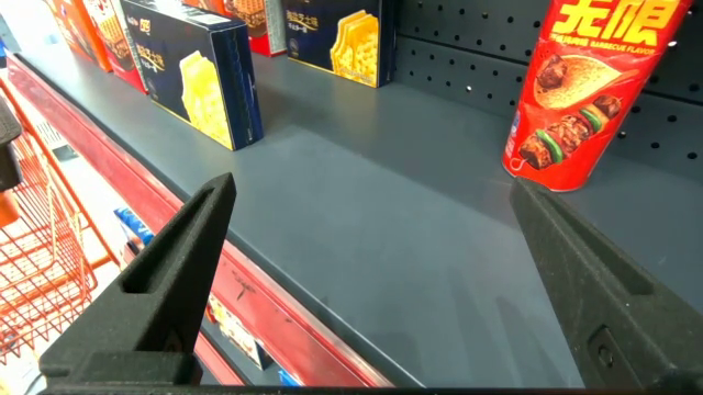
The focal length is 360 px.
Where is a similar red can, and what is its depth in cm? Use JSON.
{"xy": [606, 37], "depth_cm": 23.8}
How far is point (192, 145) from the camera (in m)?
0.37
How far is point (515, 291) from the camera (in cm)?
23.9
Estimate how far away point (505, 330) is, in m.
0.22
